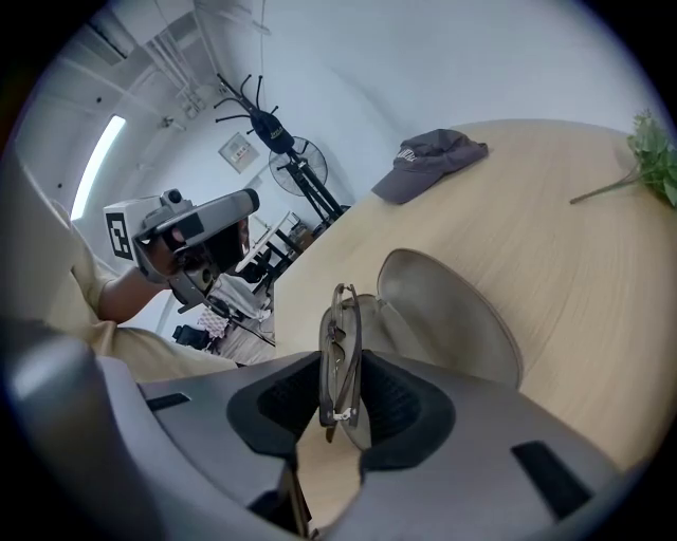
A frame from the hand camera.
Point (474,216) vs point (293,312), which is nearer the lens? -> Point (474,216) is in front.
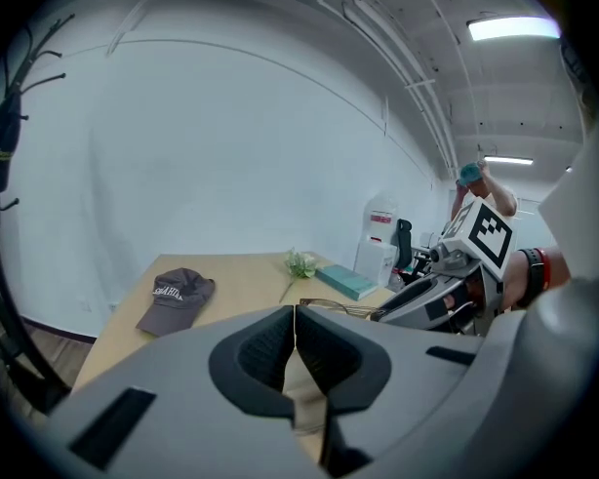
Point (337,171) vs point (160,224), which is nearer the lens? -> Point (160,224) is in front.
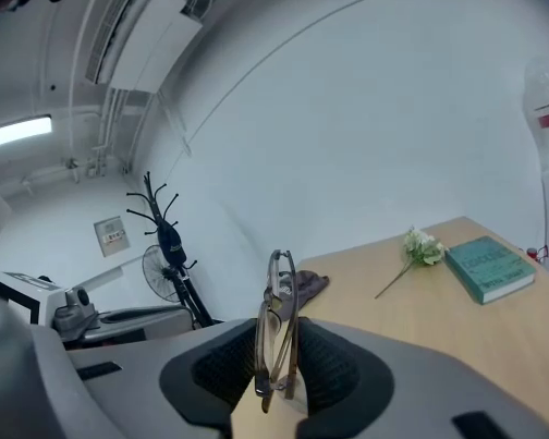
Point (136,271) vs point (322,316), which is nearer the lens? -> Point (322,316) is in front.
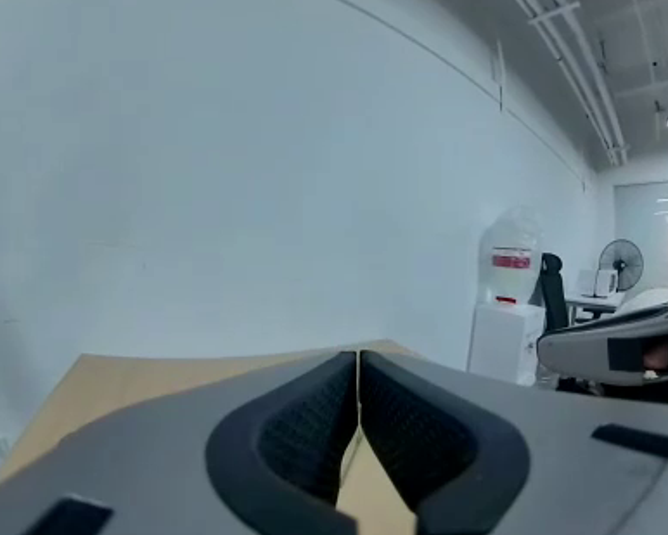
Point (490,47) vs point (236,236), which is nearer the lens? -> Point (236,236) is in front.
